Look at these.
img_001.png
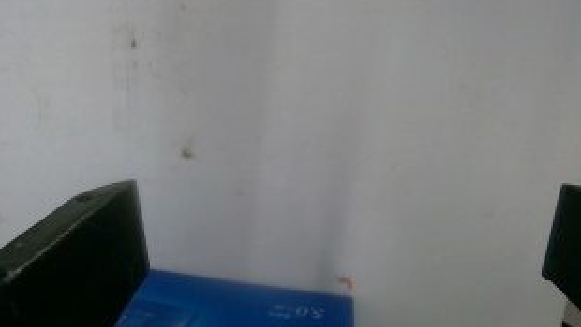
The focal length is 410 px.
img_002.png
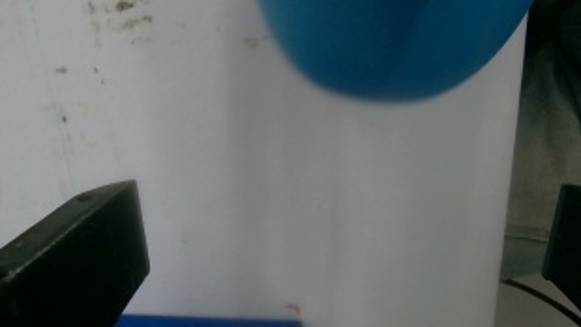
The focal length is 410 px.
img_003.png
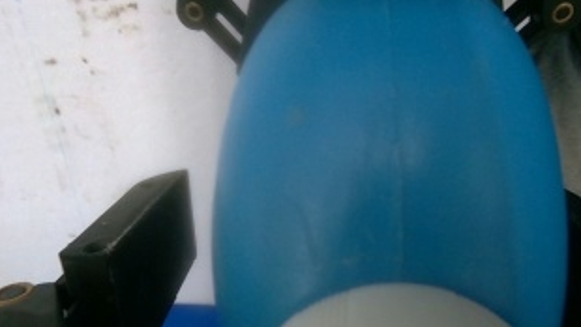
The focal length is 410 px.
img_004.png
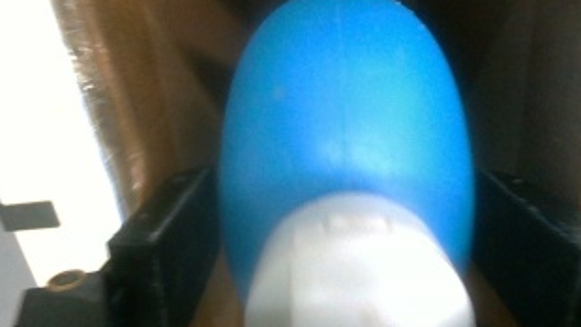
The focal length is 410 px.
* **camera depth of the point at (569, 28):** 3 in.
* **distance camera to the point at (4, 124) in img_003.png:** 11 in.
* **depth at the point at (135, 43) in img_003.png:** 10 in.
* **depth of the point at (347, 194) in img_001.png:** 10 in.
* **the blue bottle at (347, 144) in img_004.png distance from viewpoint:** 3 in.
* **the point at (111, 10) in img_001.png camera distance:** 10 in.
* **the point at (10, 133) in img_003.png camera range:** 11 in.
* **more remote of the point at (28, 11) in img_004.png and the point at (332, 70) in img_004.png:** The point at (28, 11) in img_004.png.
